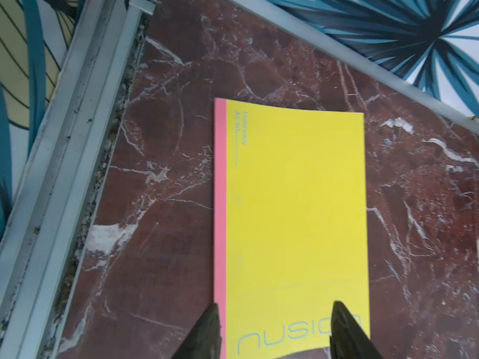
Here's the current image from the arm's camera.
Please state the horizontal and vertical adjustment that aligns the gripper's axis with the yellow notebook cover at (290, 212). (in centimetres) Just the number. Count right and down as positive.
(1.5, 4.0)
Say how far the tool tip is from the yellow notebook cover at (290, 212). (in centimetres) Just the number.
12.9
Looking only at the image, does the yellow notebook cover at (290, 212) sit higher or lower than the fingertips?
higher
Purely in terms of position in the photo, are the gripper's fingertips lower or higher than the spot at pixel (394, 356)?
higher
